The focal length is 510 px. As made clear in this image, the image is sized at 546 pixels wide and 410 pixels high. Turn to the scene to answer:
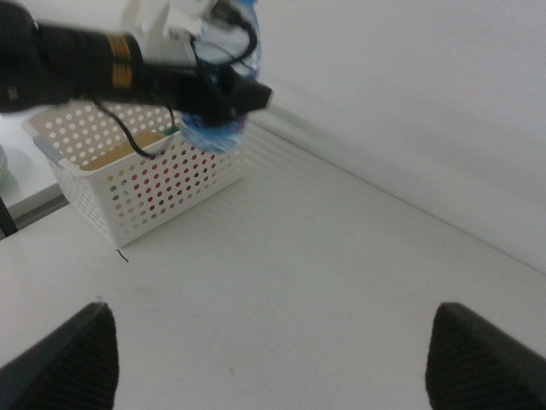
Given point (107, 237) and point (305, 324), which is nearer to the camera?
point (305, 324)

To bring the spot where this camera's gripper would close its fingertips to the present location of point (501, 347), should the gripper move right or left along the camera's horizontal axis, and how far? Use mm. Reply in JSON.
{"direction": "right", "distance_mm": 41}

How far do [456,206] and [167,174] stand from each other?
0.393 metres

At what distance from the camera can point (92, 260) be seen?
0.682 meters

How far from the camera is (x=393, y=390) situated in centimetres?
54.9

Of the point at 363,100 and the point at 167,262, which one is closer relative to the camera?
the point at 167,262

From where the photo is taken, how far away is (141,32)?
15.62 inches

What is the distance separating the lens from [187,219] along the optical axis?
0.742 meters

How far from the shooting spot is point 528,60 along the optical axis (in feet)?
1.805

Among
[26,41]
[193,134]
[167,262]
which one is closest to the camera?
[26,41]

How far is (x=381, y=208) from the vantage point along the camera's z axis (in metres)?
0.757

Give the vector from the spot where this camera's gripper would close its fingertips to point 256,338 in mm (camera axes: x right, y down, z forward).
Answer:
(-19, 122, 472)

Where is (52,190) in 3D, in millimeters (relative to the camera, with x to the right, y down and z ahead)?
(-344, -22, 790)

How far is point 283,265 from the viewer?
2.212 ft

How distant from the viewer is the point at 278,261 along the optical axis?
2.229 feet

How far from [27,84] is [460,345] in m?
0.319

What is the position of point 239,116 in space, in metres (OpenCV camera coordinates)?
(-0.029, -0.076, 0.445)

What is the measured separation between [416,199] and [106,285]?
0.449 m

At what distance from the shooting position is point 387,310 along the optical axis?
2.046 feet

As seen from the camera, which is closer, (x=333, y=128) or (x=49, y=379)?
(x=49, y=379)

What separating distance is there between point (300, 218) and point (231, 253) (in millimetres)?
119

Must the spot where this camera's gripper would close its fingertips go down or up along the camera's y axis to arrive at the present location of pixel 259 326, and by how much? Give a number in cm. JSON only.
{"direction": "down", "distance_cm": 11.0}

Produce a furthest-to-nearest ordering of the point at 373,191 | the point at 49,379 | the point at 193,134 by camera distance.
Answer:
the point at 373,191 > the point at 193,134 > the point at 49,379

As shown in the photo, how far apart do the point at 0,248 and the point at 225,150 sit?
40.7cm

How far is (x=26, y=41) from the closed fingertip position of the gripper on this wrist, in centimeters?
29.4

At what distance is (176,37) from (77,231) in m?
0.414

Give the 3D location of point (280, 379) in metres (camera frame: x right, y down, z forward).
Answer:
(0.008, 0.187, 0.553)
